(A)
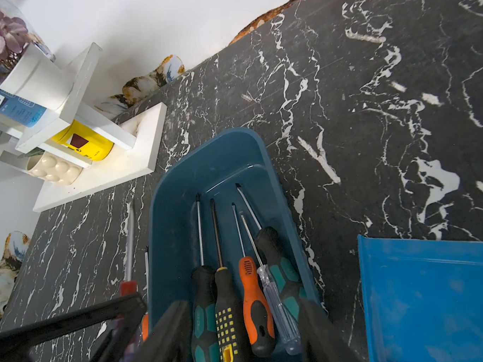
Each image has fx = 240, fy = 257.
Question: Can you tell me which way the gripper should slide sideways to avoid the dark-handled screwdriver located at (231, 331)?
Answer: right

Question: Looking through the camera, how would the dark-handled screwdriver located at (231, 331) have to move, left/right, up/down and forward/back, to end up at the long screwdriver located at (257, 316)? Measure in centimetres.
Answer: right: 2.5 cm / up: 1.6 cm / back: 0.6 cm

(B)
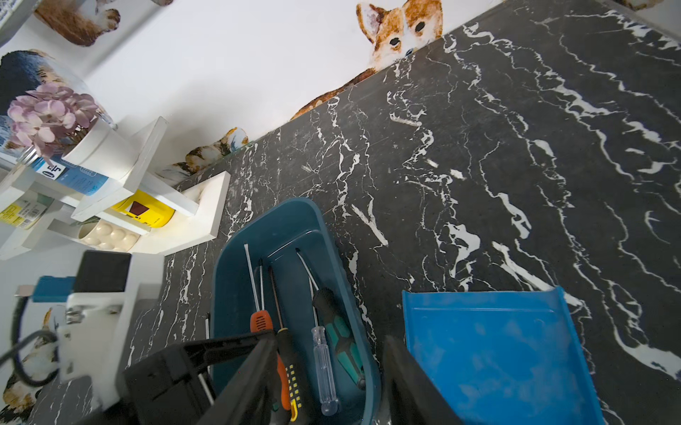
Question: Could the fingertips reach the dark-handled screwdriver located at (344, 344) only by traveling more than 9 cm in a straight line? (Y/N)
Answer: Y

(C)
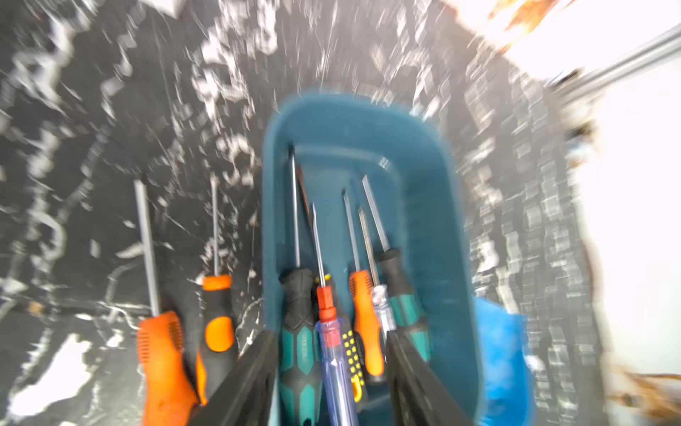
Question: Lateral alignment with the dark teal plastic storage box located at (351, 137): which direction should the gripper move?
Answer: right

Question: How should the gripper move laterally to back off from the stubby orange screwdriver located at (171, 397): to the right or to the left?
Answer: right

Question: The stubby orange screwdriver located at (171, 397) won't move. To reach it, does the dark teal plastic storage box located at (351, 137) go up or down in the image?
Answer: down

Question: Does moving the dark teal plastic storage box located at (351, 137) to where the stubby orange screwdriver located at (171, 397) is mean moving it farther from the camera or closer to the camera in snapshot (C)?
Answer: closer

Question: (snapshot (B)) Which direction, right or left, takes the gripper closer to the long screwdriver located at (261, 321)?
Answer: left

